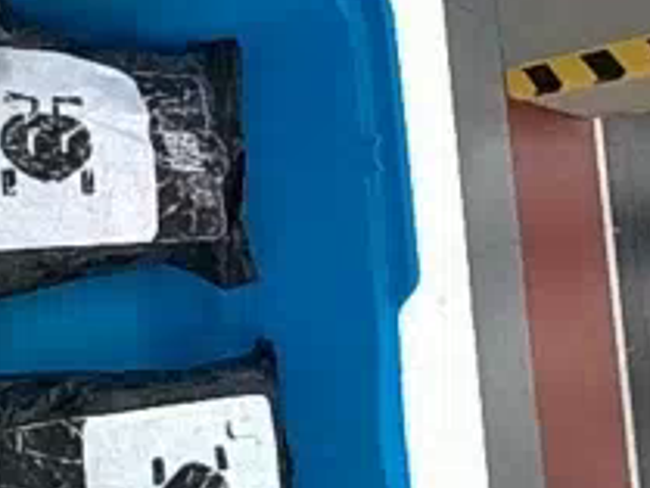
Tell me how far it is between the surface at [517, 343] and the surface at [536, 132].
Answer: around 0.76m
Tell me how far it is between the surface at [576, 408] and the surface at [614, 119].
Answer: around 1.32m
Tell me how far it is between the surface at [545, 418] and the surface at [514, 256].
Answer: around 0.54m
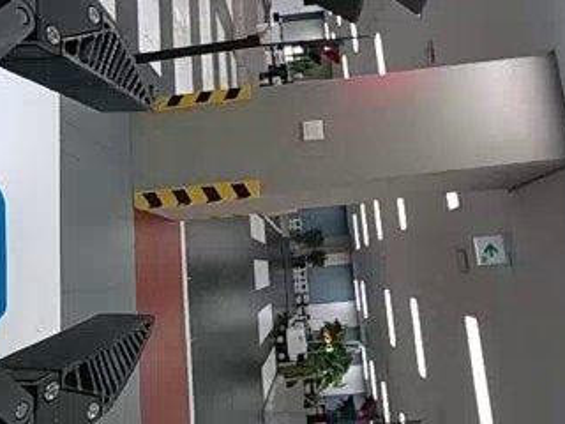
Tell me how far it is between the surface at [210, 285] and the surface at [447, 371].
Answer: around 3.33m
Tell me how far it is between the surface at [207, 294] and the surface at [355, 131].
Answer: around 2.46m
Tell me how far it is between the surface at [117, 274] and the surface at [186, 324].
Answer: around 1.32m
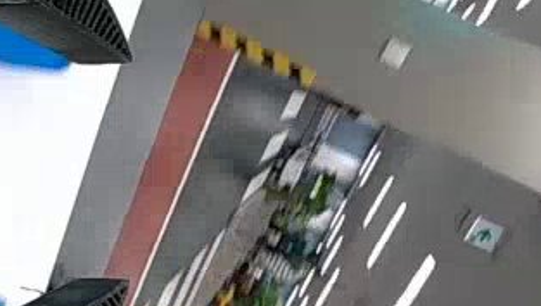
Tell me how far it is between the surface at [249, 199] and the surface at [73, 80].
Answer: around 7.46m
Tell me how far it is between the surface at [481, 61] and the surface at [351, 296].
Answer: around 5.65m
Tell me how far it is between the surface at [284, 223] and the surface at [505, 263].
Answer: around 9.87m
